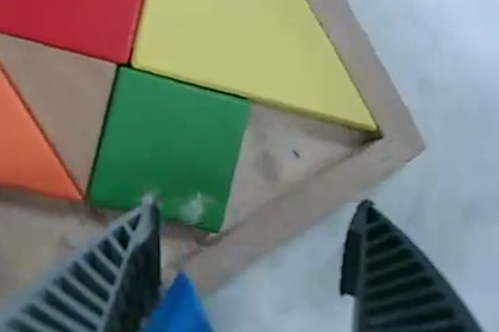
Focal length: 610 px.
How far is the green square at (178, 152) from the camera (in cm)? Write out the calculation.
Physical span ≈ 3.6 cm
Endpoints: (100, 133), (236, 167)
Span in pixels = √((236 - 100)² + (167 - 133)²) = 140 px
Distance from the camera = focal length × physical span / span in pixels = 610 × 3.6 / 140 = 15.7 cm
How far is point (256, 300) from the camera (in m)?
0.169
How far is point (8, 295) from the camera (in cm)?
15.3
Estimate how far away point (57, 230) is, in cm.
15.9
